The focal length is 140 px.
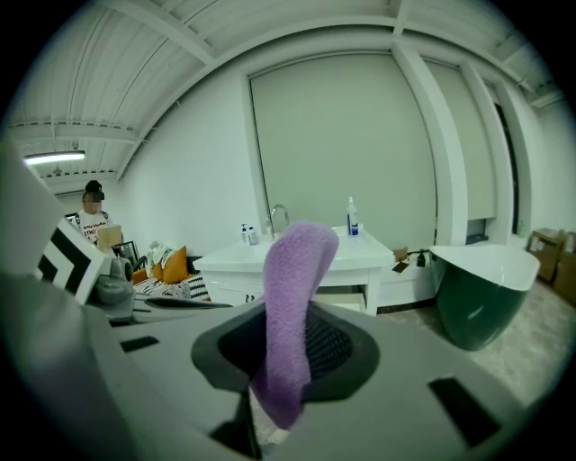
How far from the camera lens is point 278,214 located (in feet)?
3.952

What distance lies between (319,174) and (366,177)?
1.263 feet

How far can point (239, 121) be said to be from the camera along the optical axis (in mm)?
948

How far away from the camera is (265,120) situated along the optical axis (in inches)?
41.40

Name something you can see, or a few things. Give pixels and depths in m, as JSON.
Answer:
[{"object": "long purple terry cloth", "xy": [292, 297], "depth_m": 0.084}]

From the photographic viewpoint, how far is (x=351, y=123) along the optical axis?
2.930ft

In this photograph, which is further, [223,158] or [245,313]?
[223,158]

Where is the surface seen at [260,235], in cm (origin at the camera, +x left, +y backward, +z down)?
(24.4, -110.2, 2.4)

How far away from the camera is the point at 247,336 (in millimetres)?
70

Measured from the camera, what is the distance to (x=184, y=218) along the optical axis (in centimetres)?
132.5

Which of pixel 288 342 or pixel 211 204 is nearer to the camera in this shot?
pixel 288 342

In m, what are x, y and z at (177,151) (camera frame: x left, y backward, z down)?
(1.331, -1.195, -0.959)

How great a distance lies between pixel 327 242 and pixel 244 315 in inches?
2.95

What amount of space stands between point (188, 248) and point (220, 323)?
1793 mm

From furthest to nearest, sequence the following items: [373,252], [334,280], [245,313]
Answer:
1. [334,280]
2. [373,252]
3. [245,313]

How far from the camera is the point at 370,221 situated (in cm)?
104.4

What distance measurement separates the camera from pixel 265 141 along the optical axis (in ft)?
3.619

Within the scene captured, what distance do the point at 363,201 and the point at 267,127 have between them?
3.535ft
